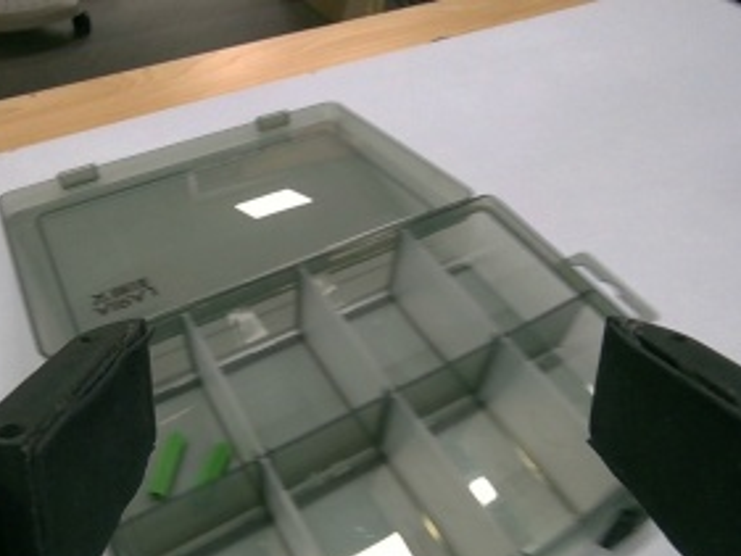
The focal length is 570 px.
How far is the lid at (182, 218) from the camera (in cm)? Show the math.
Actual span ≈ 20.3 cm
Endpoints: (18, 275), (400, 145)
Span in pixels = √((400 − 18)² + (275 − 145)²) = 404 px
Depth = focal length × actual span ÷ span in pixels = 570 × 20.3 ÷ 404 = 28.6 cm
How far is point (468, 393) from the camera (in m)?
0.23
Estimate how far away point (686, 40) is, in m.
0.45
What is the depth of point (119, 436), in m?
0.08
